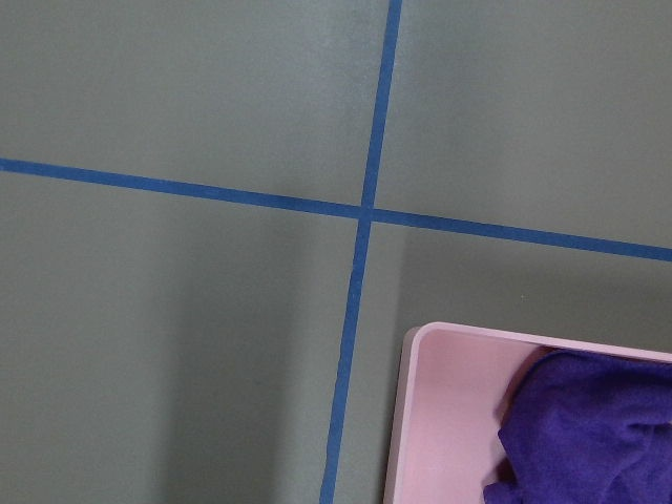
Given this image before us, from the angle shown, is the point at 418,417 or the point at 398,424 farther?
the point at 418,417

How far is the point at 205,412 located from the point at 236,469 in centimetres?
4.9

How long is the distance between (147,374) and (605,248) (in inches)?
14.30

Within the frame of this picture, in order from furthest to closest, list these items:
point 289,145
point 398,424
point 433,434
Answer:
point 289,145 > point 433,434 > point 398,424

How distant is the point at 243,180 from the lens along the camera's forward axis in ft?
1.250

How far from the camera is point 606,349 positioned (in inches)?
10.48

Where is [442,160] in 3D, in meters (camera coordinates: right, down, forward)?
(0.082, -0.071, 0.380)

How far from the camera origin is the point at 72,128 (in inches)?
15.21

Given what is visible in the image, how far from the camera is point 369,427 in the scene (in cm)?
36.4

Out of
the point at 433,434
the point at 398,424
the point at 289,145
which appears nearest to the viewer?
the point at 398,424

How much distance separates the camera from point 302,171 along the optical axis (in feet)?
1.250

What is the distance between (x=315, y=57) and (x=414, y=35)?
81 millimetres

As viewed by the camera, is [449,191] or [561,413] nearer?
[561,413]

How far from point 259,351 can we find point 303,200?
121 millimetres

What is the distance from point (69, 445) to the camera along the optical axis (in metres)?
0.365

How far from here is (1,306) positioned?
0.375 meters

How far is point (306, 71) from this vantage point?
38.8 cm

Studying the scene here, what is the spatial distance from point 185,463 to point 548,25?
1.455 feet

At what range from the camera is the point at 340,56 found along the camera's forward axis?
0.389m

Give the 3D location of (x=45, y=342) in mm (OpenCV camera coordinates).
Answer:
(-224, 71, 372)

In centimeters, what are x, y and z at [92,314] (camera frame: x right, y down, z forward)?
(-18.8, 4.9, 37.3)

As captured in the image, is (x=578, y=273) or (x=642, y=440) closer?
(x=642, y=440)

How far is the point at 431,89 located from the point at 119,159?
25.3 cm
